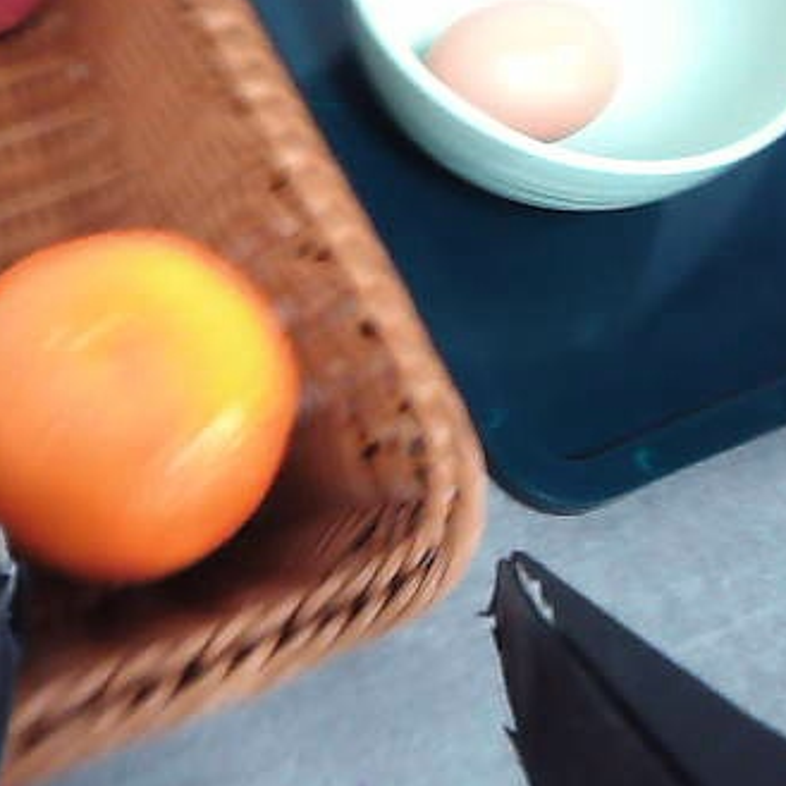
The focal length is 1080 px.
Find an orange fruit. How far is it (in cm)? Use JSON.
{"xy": [123, 378], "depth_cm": 21.9}
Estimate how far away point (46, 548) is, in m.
0.225
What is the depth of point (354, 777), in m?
0.261
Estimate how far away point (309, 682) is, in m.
0.269
